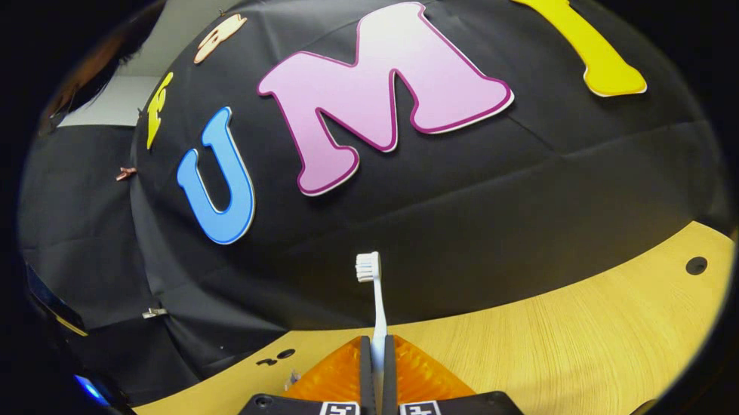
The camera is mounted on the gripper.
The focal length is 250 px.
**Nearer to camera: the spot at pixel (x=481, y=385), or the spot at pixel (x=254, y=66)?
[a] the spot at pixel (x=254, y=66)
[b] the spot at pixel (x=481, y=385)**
[b]

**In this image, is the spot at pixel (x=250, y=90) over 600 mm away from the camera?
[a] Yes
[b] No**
[b]

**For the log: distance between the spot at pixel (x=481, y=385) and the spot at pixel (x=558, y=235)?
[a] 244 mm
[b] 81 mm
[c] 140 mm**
[a]

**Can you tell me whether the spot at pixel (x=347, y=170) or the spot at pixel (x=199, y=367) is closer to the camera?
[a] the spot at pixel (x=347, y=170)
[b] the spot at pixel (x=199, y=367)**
[a]

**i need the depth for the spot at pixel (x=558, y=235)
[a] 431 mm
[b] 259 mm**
[b]

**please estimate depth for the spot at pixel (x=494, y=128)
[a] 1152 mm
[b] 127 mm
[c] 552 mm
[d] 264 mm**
[d]

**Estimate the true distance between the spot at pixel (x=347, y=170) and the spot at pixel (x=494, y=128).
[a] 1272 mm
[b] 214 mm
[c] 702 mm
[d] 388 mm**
[b]

